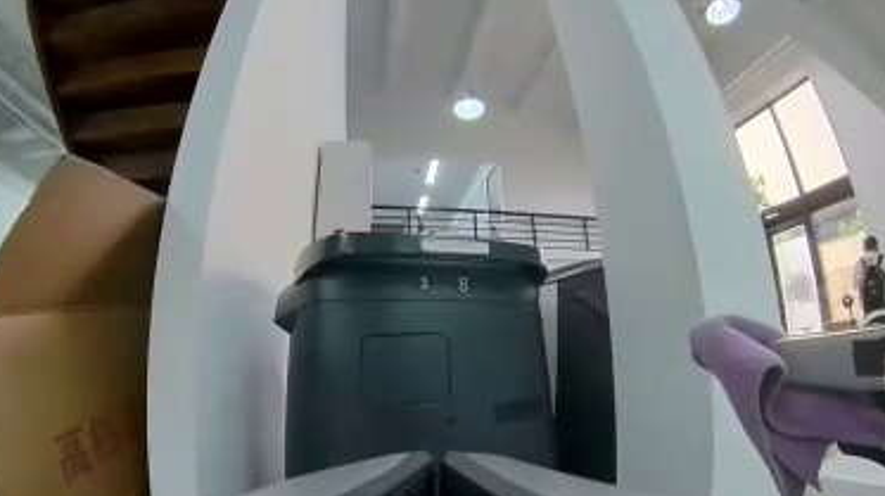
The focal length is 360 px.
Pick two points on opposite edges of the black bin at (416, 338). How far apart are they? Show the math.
Physical span ≈ 48.8 cm
Opposite edges: (289, 356), (541, 344)
Apparent span = √((541 - 289)² + (356 - 344)²) = 252 px
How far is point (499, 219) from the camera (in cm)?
593.9
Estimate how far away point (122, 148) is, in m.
1.53
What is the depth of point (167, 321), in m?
0.52
